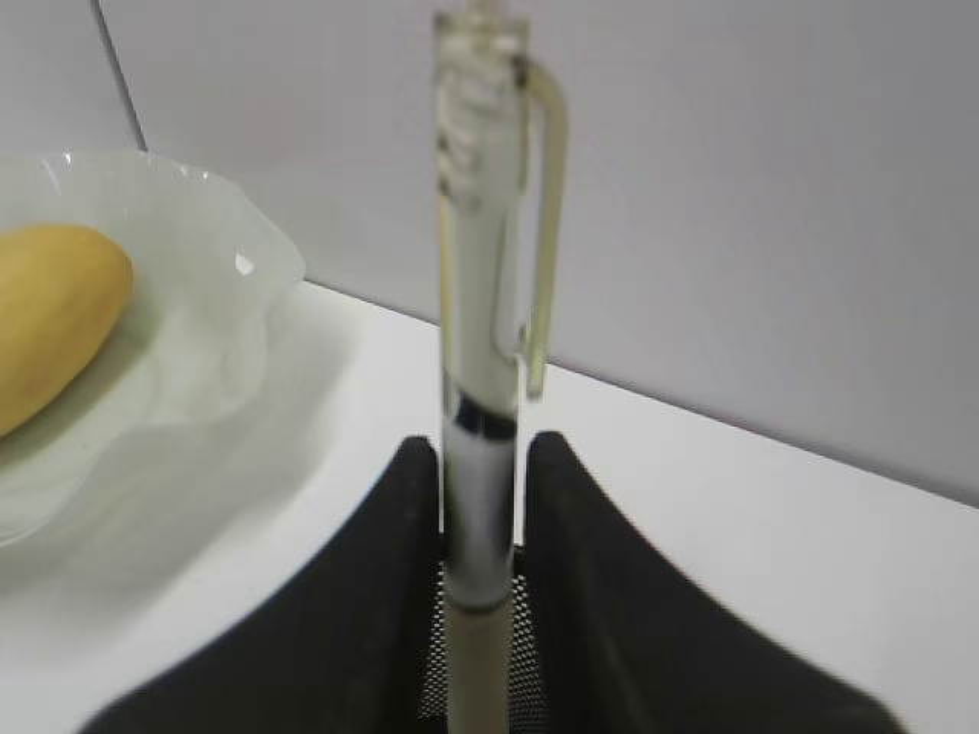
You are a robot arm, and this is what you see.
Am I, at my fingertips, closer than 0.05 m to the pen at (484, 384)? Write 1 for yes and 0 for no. 1
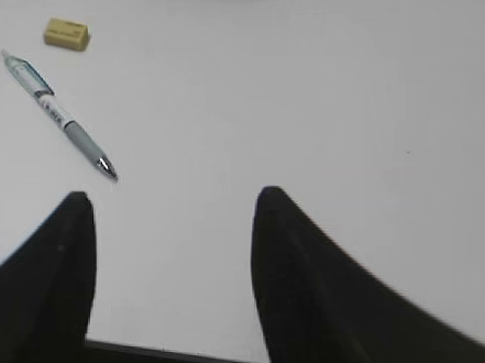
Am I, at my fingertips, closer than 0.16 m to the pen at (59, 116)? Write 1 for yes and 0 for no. 0
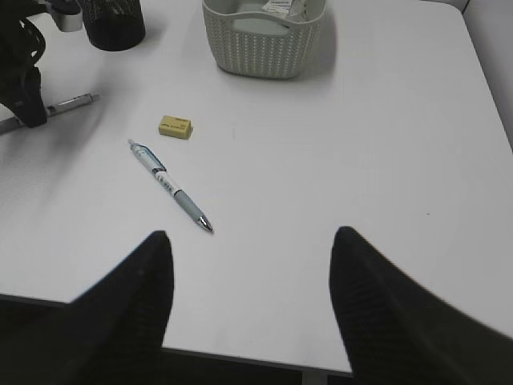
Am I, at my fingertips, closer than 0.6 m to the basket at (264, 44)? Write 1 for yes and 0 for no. 1
